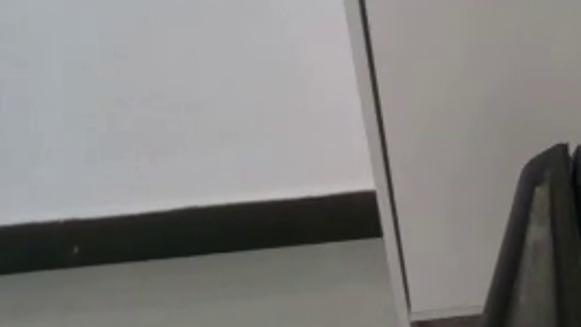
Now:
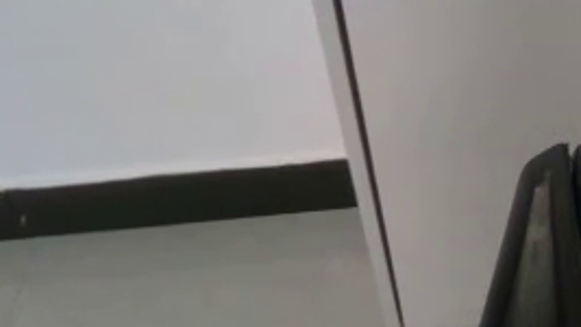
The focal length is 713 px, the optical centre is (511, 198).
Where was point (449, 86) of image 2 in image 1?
[452, 78]
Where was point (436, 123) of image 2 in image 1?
[442, 110]
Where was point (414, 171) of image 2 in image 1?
[425, 152]
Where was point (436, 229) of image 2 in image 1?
[441, 208]
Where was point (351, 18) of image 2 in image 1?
[380, 23]
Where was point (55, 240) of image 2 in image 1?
[102, 268]
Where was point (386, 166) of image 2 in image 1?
[402, 148]
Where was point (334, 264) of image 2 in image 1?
[349, 284]
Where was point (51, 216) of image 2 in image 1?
[100, 246]
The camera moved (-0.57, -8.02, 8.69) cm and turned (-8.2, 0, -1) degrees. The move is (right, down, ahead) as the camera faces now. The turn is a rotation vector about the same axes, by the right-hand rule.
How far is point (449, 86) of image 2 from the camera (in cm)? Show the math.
Match in image 1: (452, 78)
Lens distortion: small
With the camera's turn undone = (452, 78) rotated by (8.2, 0, 1) degrees = (453, -31)
Disparity in y = -31 - 86 = -117 px
Pixels from centre = -31 - 198 = -229 px
Depth = (focal length * move down - pixels from centre * move ahead) / disparity = (713 * (-8.02) - (-229) * 8.69) / (-117) = (-5718.26 - (-1990.01)) / (-117) = -3728.25 / (-117) = 31.9 cm
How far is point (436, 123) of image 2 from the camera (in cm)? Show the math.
Match in image 1: (442, 110)
Lens distortion: small
With the camera's turn undone = (442, 110) rotated by (8.2, 0, 1) degrees = (443, 3)
Disparity in y = 3 - 123 = -120 px
Pixels from centre = 3 - 198 = -195 px
Depth = (focal length * move down - pixels from centre * move ahead) / disparity = (713 * (-8.02) - (-195) * 8.69) / (-120) = (-5718.26 - (-1694.55)) / (-120) = -4023.71 / (-120) = 33.5 cm
